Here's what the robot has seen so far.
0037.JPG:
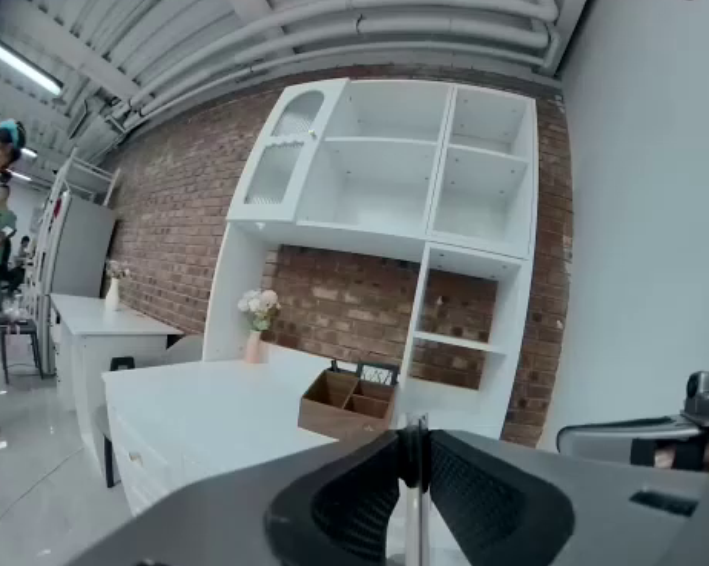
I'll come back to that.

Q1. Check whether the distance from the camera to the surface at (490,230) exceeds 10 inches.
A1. Yes

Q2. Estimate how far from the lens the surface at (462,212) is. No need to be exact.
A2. Approximately 33 inches

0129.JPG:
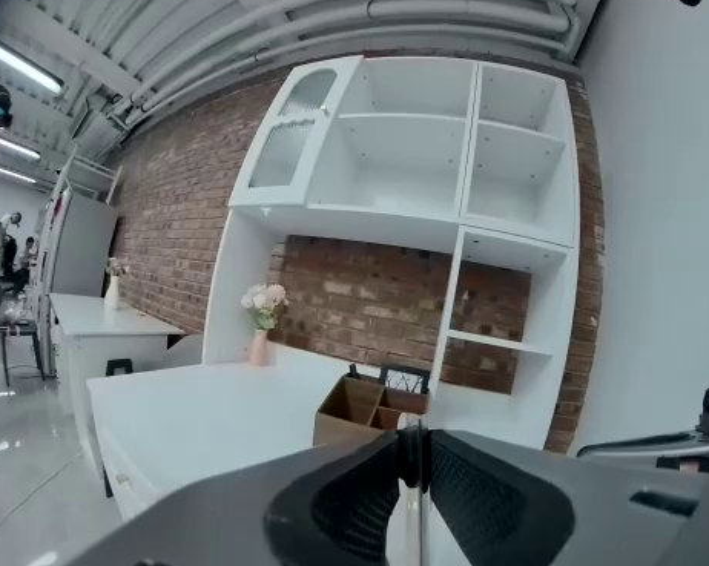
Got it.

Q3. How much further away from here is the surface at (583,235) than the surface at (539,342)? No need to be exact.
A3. Approximately 6 inches

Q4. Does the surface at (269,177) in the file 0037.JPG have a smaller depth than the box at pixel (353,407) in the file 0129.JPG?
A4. No

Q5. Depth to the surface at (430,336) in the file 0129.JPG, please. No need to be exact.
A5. Approximately 30 inches

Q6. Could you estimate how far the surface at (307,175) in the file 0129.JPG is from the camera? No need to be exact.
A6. Approximately 25 inches

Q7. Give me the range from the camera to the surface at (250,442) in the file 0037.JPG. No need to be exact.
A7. Approximately 15 inches

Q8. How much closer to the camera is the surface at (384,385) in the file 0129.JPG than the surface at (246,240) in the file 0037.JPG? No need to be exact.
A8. 17 inches

